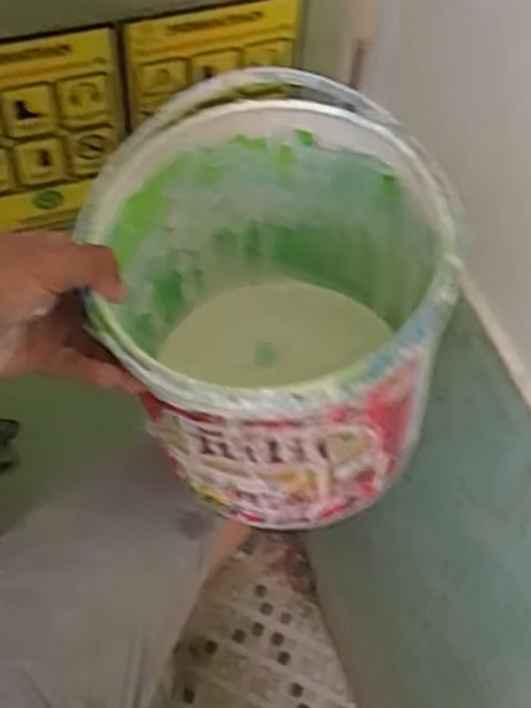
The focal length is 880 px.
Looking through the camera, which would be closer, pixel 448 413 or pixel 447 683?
pixel 448 413

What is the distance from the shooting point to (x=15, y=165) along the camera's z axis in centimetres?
101.1

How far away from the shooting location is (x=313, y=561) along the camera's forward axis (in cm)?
240.6

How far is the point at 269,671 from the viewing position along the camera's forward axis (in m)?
2.286

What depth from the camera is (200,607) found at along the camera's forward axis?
237.9 centimetres

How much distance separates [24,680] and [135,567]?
0.282ft

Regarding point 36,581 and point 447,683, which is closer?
point 36,581

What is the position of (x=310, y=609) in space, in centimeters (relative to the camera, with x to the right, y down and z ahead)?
(12.0, 67.2, 238.7)

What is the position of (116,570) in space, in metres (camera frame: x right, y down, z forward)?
(-0.089, 0.128, 0.533)

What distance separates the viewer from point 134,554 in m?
0.544

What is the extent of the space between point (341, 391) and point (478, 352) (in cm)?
64.0

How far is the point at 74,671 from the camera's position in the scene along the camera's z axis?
1.639ft

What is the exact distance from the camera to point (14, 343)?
1.385ft

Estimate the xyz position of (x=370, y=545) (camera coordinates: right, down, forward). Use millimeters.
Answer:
(266, 483, 2279)

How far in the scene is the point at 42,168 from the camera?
3.361ft

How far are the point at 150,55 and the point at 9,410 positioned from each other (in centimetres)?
75.4

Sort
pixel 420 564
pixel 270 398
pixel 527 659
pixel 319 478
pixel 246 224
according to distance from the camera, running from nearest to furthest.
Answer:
pixel 270 398 → pixel 319 478 → pixel 246 224 → pixel 527 659 → pixel 420 564

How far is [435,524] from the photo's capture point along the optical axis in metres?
1.297

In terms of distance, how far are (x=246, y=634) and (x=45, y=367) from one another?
2044mm

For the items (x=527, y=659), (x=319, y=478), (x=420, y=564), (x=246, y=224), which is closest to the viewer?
(x=319, y=478)

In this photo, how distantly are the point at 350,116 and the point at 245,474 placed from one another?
203 mm

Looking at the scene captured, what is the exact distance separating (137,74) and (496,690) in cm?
99.9
